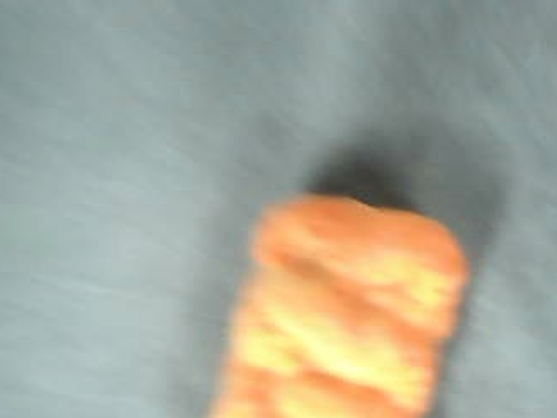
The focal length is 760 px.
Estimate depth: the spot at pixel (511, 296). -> About 8.9 inches.
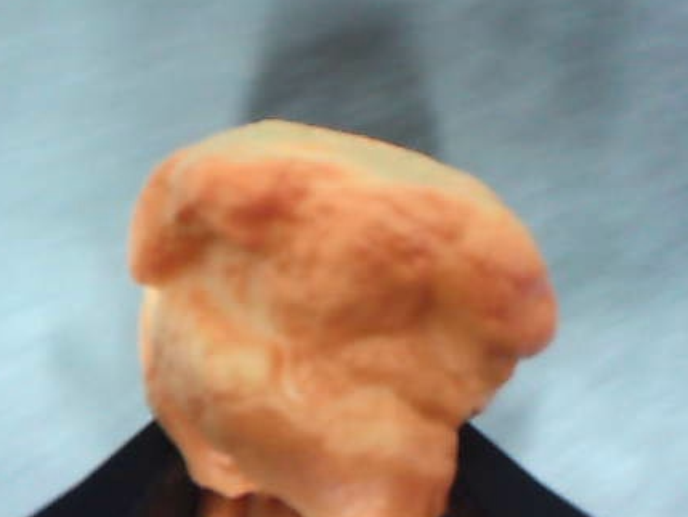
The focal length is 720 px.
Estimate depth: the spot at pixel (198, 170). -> About 3.2 inches.
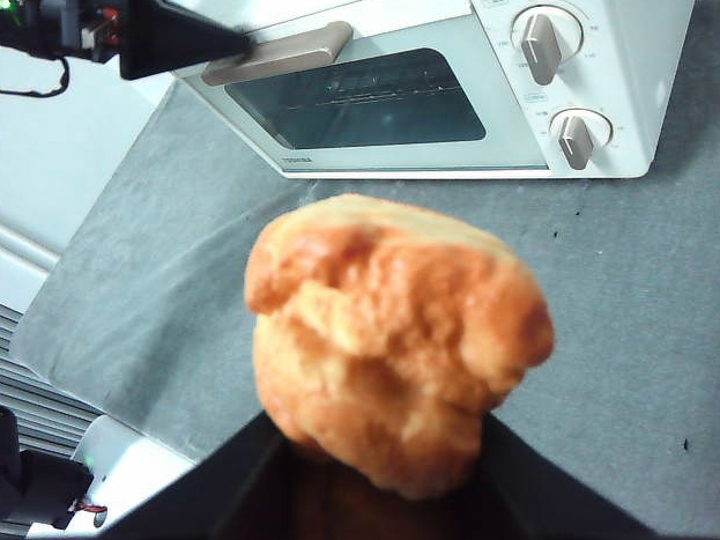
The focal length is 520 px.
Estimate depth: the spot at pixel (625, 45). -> About 10.4 inches.
